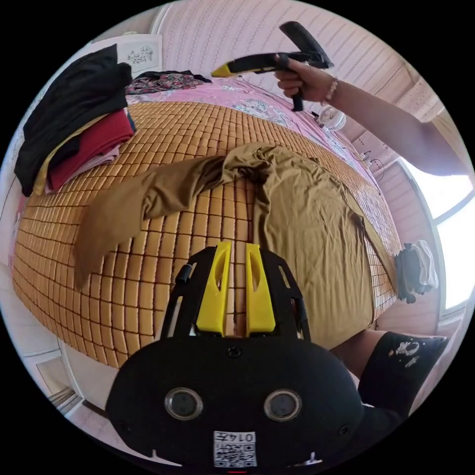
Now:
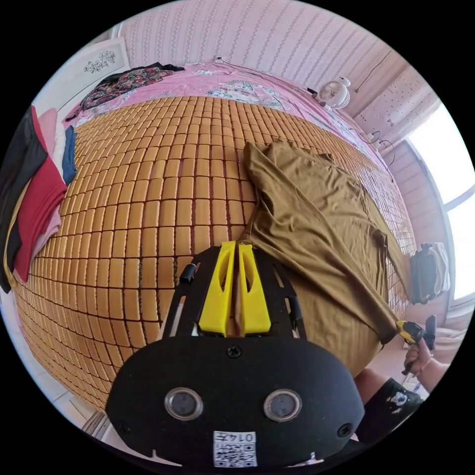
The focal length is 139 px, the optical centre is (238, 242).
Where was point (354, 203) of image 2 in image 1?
[334, 192]
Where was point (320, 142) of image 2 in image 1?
[311, 151]
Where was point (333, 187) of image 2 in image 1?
[317, 178]
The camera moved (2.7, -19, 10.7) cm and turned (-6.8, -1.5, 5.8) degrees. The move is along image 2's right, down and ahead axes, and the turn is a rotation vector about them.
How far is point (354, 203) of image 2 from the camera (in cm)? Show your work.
In image 1: (334, 192)
Lens distortion: too large to triangulate
Estimated depth ≈ 34.7 cm
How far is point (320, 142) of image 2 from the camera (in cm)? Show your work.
In image 1: (311, 151)
Lens distortion: too large to triangulate
Estimated depth ≈ 40.1 cm
